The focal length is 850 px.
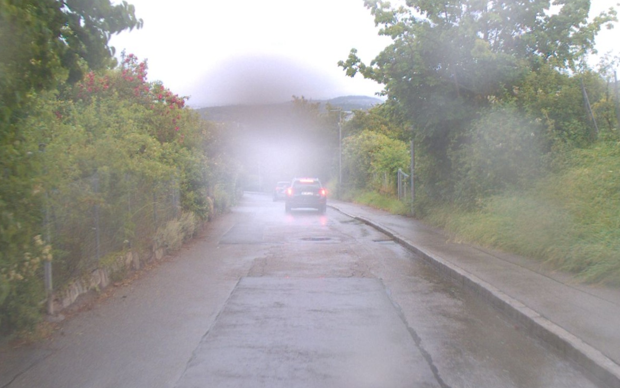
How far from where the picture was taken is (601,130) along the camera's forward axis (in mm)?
17881

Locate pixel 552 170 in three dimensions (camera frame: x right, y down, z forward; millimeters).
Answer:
(5499, -505, 19045)

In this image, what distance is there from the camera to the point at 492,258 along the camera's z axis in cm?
1359

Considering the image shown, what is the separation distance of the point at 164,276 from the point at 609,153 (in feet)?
29.6

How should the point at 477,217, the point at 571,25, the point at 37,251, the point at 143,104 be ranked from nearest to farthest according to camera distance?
1. the point at 37,251
2. the point at 143,104
3. the point at 477,217
4. the point at 571,25

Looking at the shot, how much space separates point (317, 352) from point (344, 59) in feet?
53.5

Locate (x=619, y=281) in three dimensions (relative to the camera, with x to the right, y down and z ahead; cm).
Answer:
(368, 100, 997)

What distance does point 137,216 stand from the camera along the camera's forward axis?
1449 cm

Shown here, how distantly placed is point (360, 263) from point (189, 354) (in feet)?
24.7

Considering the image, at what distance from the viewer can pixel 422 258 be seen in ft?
50.8

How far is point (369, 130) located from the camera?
5532 centimetres

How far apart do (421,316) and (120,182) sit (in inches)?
194

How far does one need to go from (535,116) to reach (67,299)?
13.4 metres

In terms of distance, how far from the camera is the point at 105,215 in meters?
11.5

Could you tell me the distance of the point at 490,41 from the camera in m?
22.1

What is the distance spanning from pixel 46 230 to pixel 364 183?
4413 centimetres

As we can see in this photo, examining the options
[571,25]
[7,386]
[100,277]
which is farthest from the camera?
[571,25]

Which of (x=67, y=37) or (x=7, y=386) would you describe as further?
(x=67, y=37)

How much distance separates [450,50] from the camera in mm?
22046

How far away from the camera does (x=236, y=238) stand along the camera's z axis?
65.2 ft

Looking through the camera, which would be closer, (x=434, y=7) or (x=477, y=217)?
(x=477, y=217)

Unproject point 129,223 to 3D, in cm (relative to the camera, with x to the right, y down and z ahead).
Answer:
(-264, 41, 1283)

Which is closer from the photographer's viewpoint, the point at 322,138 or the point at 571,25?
the point at 571,25
